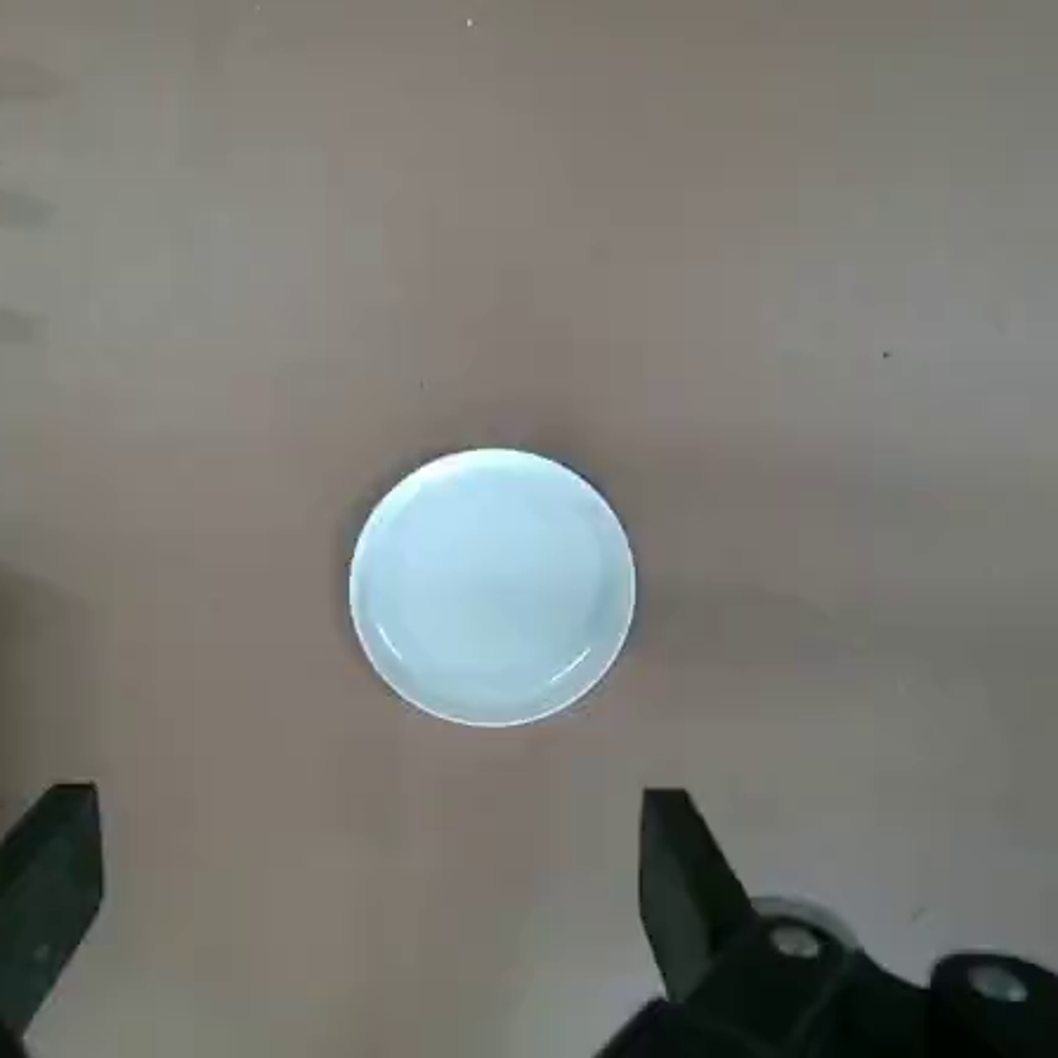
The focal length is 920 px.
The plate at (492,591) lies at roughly 60.4 centimetres from the camera.
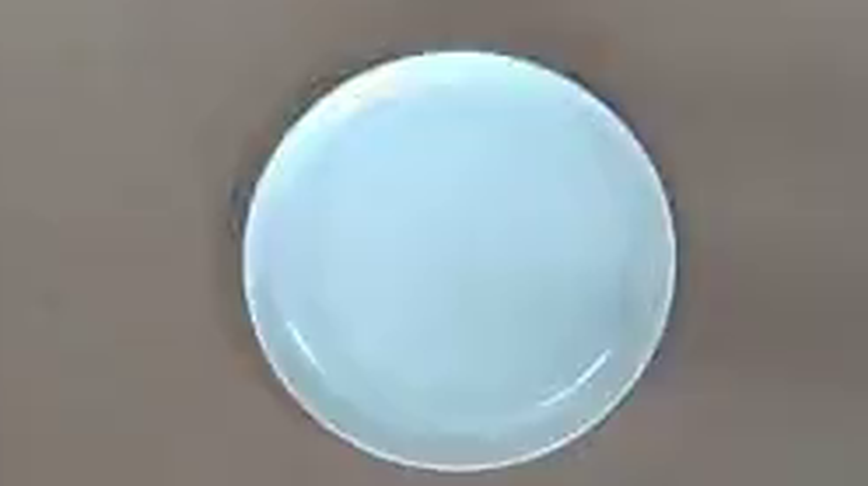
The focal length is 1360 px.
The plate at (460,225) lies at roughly 58.8 centimetres from the camera.
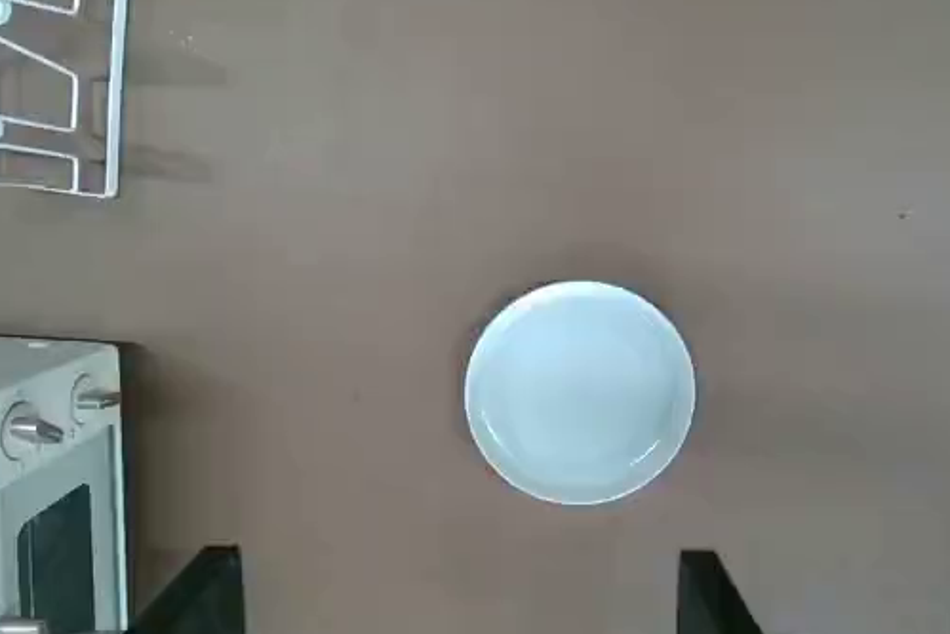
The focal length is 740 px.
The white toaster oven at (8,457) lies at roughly 45.1 centimetres from the camera.
